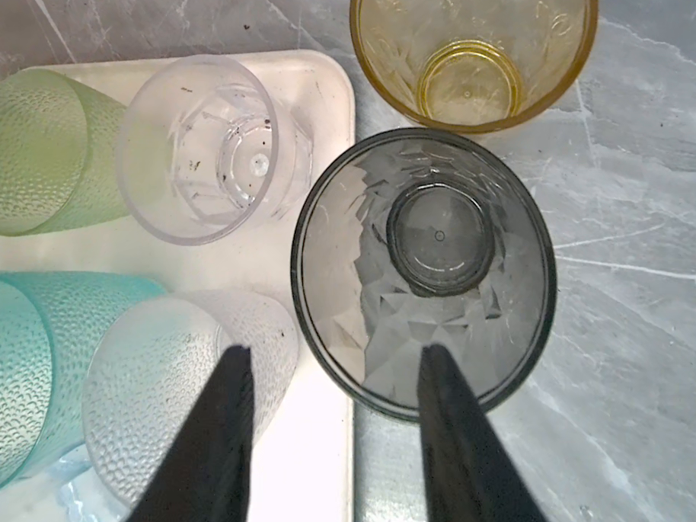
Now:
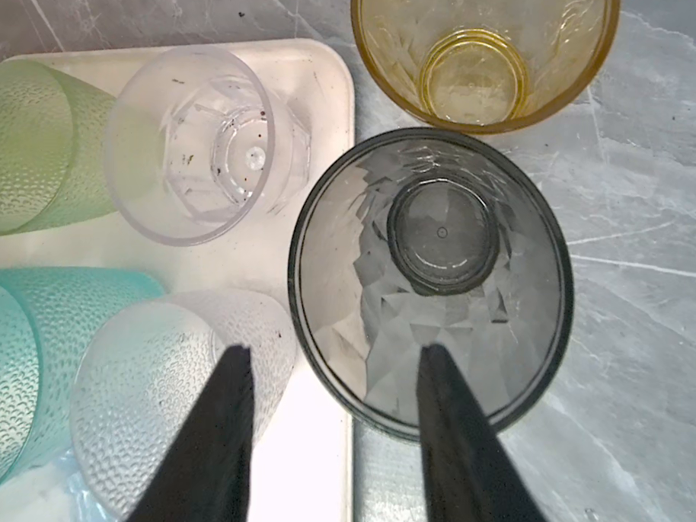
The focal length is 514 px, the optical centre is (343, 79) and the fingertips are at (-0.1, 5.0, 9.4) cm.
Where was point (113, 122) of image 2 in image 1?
[125, 128]
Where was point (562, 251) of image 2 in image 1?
[547, 246]
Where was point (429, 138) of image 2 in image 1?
[423, 138]
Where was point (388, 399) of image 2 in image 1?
[385, 384]
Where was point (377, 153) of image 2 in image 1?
[374, 153]
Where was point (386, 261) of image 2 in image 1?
[385, 263]
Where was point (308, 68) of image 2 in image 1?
[311, 78]
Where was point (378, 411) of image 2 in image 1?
[376, 394]
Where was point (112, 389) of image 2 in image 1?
[122, 385]
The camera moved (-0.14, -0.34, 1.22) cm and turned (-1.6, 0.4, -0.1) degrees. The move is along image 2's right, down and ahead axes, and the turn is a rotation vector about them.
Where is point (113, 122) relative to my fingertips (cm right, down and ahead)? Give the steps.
In image 1: (125, 128)
Lens distortion: small
With the camera's turn undone = (125, 128) rotated by (1.6, -0.4, 0.1) degrees = (121, 113)
Parallax in y = 113 - 122 = -9 px, too small to triangulate
Estimated depth: about 23.7 cm
Right of the camera = (x - centre x) * depth / focal length = (113 - 343) * 23.7 / 514 = -10.6 cm
Down from the camera = (y - centre y) * depth / focal length = (122 - 79) * 23.7 / 514 = 2.0 cm
Offset = (right, down, depth) - fingertips = (-10.6, 2.0, 23.7) - (-0.1, 5.0, 9.4) = (-10.5, -3.0, 14.3) cm
Between the fingers? no
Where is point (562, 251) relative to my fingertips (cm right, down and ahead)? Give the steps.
In image 1: (547, 246)
Lens distortion: small
With the camera's turn undone = (547, 246) rotated by (1.6, -0.4, 0.1) degrees = (541, 230)
Parallax in x = 541 - 562 = -21 px
Pixels from centre = 541 - 343 = 198 px
Depth = (focal length * move right - pixels from centre * move ahead) / parallax = (514 * (-0.14) - 198 * 1.22) / (-21) = (-71.96 - 241.56) / (-21) = -313.52 / (-21) = 14.9 cm
Right of the camera: about 6.4 cm
Down from the camera: about 4.7 cm
Offset = (right, down, depth) - fingertips = (6.4, 4.7, 14.9) - (-0.1, 5.0, 9.4) = (6.5, -0.3, 5.5) cm
Between the fingers? no
